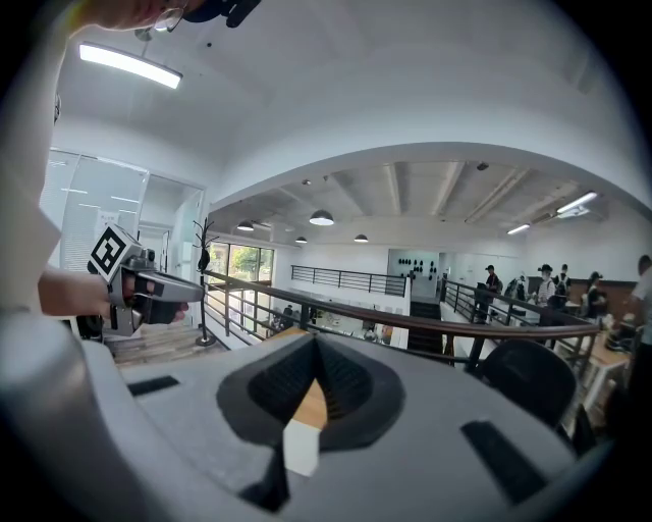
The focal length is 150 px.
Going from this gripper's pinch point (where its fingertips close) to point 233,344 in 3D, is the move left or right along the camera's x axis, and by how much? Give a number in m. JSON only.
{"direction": "left", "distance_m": 1.201}

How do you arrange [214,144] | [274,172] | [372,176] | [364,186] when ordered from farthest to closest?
[364,186] > [372,176] > [214,144] > [274,172]

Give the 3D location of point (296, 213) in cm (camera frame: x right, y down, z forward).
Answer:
(-99.8, -197.9, 640.1)

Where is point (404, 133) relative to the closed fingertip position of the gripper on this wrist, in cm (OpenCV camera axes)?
(65.3, -101.9, 78.2)

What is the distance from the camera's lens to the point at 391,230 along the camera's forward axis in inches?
232.09

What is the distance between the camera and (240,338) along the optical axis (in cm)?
183.6

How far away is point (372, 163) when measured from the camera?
46.53 inches

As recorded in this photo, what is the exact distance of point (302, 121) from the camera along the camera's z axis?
4.687 ft

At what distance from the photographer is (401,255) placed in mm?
5912

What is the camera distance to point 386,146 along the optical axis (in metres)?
0.954

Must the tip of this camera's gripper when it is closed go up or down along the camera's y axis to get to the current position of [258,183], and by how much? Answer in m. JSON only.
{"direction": "up", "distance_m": 0.973}

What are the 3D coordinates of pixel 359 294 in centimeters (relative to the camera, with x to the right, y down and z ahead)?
(161.4, 143.1, 620.4)

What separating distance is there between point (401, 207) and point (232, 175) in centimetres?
555.2

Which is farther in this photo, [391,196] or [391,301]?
[391,301]

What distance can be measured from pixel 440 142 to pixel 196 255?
10.818 feet

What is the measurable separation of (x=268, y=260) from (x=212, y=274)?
5456mm

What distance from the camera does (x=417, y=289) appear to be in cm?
558.2

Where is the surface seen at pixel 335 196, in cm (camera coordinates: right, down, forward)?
(51.8, -213.4, 493.4)

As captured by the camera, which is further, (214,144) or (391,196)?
(391,196)

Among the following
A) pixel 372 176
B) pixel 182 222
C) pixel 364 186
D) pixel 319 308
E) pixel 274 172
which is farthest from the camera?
pixel 364 186

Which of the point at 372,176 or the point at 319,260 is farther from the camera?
the point at 319,260

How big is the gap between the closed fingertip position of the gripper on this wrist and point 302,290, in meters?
7.480

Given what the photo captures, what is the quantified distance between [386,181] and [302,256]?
16.606 feet

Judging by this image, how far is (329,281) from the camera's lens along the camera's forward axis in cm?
683.8

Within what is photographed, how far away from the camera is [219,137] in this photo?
2.078m

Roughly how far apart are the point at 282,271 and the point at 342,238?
3.367 meters

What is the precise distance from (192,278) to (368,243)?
5891 mm
